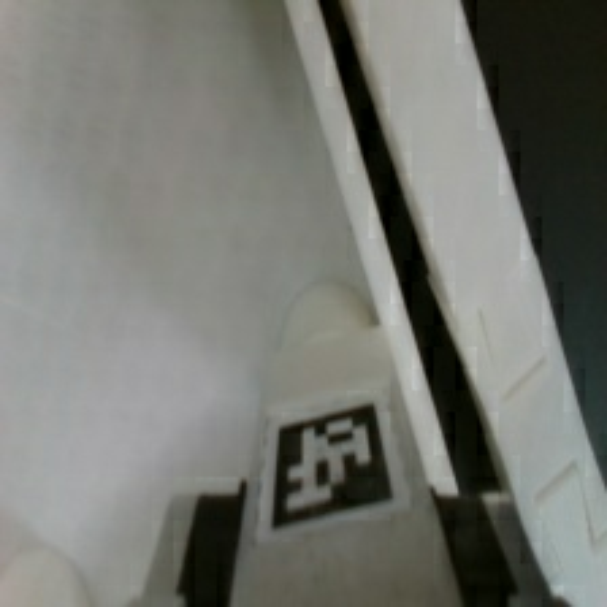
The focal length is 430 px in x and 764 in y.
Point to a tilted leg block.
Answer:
(331, 462)

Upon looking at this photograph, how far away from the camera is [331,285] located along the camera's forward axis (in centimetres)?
13.2

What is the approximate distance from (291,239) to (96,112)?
2.37 inches

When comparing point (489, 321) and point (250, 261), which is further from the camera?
point (250, 261)

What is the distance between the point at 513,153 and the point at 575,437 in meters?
0.049

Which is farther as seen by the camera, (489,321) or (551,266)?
(551,266)

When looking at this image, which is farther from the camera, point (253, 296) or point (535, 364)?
point (253, 296)

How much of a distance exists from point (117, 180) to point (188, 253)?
2.4 centimetres

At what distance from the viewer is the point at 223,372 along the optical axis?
13.9 cm

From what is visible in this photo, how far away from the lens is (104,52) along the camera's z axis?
122mm

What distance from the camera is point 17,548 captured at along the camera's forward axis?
0.151m

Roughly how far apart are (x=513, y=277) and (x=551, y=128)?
0.128 ft

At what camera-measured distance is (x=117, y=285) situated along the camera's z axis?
134mm

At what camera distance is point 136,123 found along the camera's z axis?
4.93 inches

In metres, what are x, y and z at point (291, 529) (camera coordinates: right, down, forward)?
(-0.002, 0.019, 0.064)

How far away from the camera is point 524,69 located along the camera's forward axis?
0.122 m

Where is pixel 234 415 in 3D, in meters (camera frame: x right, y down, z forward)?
(-0.024, 0.022, 0.141)

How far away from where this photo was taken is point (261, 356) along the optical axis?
5.41 inches
